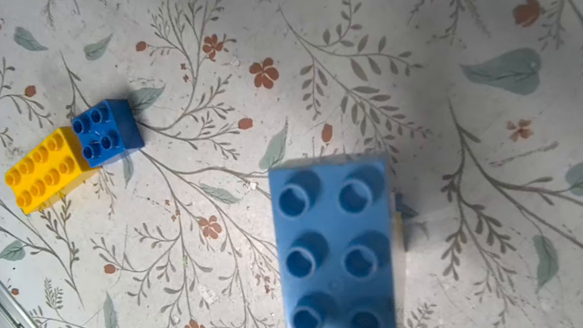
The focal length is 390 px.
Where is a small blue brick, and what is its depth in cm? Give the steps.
Location: (329, 199)
Opposite edges: (282, 287), (393, 276)
Size in the image = sqrt((393 - 282)^2 + (287 - 276)^2) = 112 px
Real size: about 3.0 cm
Depth = focal length * real size / size in the image = 390 * 3.0 / 112 = 10.4 cm
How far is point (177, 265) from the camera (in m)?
0.268
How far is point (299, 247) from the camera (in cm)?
10.6
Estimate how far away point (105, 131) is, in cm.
24.5
